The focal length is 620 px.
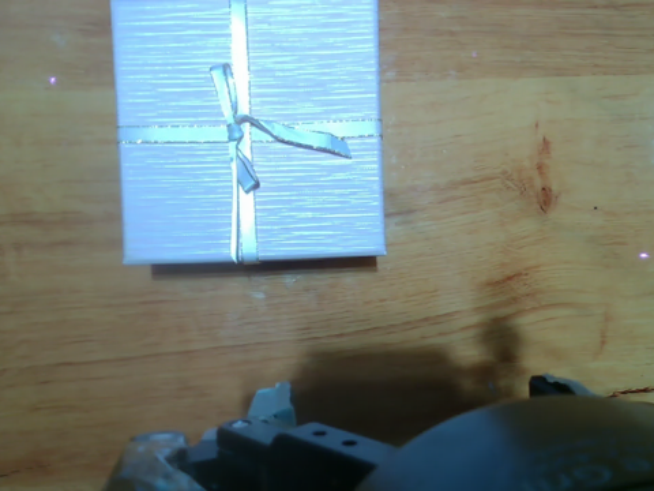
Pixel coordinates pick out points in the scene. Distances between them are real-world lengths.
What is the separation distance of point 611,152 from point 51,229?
38.9 cm

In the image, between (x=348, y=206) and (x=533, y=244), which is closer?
(x=348, y=206)

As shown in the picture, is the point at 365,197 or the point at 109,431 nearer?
the point at 365,197

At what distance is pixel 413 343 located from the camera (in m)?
0.431

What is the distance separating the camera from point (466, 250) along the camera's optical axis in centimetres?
43.2

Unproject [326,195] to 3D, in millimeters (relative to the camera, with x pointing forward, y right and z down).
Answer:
(351, 0, -28)

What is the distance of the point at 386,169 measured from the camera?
42.8 centimetres

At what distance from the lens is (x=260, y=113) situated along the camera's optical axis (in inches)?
13.74

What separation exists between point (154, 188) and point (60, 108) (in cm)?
12.7

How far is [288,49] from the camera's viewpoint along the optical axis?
348 millimetres

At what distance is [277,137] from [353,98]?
48mm

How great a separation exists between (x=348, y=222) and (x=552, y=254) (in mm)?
166

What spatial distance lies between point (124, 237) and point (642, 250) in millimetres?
344

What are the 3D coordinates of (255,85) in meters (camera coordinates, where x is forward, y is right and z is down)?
(0.348, -0.040, -0.090)

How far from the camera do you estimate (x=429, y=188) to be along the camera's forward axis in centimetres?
43.0

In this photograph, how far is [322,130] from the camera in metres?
0.349

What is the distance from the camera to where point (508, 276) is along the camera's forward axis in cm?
43.3

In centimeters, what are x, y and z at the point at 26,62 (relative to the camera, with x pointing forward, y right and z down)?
(41.6, -20.5, -12.5)

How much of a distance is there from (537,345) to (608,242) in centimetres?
8.6

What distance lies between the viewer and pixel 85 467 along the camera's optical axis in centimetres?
42.3
